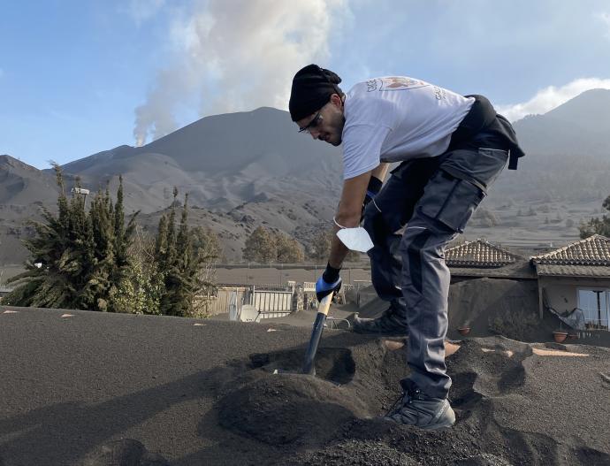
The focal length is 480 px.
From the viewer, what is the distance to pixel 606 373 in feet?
8.79

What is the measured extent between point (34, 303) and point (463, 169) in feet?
23.5

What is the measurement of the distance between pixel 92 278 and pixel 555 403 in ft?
22.9

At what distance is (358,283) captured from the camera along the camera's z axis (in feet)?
120

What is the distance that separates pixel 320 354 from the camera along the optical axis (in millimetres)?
2842

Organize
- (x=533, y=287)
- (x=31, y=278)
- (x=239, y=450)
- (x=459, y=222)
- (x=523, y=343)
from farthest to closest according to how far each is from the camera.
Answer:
(x=533, y=287)
(x=31, y=278)
(x=523, y=343)
(x=459, y=222)
(x=239, y=450)

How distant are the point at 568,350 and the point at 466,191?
5.68 feet

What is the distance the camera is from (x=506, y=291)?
61.5 ft

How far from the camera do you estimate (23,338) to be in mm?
3094

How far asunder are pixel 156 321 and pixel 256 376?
1312mm

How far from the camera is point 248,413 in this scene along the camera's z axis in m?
2.06

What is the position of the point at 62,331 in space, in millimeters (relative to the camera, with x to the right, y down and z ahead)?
(-1643, 664, 3229)

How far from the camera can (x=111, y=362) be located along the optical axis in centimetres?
273

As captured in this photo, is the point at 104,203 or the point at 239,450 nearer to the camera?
the point at 239,450

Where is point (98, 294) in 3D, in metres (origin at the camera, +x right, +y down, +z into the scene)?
(-3.31, 0.98, 7.64)

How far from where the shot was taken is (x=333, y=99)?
2289 millimetres

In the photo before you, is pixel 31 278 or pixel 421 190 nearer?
pixel 421 190

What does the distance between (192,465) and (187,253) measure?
8.79 metres

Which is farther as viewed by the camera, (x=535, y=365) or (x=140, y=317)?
(x=140, y=317)

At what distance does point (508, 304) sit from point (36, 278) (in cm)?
1625

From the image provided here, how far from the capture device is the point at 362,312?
2762 centimetres

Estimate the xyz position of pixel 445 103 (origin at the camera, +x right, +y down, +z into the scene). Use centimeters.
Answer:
(68, -63, 231)

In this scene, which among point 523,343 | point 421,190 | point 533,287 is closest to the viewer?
point 421,190
